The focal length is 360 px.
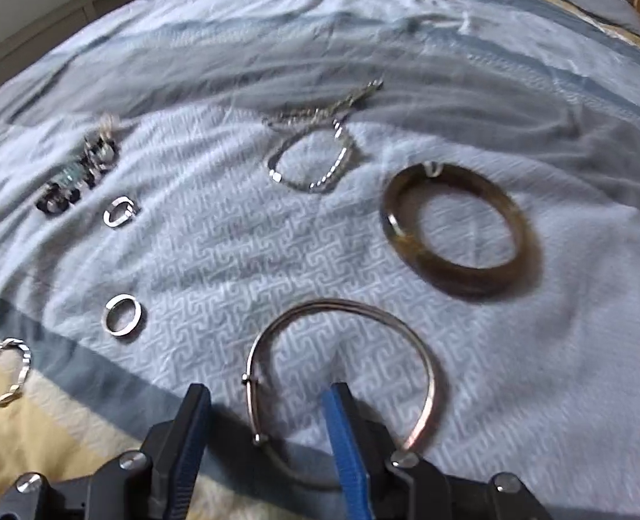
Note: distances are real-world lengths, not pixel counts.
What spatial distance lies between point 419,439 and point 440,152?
15.1 centimetres

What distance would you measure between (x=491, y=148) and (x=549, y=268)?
85 mm

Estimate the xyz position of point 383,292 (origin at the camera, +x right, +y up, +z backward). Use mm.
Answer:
(25, -13, -139)

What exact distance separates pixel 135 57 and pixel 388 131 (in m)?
0.34

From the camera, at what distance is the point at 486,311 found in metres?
0.13

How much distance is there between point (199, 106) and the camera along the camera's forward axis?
23.6 centimetres

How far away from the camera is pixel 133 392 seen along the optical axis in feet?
0.39

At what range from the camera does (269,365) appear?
0.12 metres

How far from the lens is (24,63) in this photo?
2.741 feet

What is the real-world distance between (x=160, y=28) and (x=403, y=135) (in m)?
0.45

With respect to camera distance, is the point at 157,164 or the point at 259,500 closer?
the point at 259,500

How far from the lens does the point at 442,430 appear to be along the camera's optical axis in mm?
107

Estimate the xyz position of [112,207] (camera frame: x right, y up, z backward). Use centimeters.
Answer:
(-11.6, 3.3, -17.8)

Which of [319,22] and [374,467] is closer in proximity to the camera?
[374,467]

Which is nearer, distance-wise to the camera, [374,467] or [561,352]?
[374,467]

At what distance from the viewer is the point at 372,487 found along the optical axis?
68mm

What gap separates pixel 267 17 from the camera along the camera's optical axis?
1.244 feet
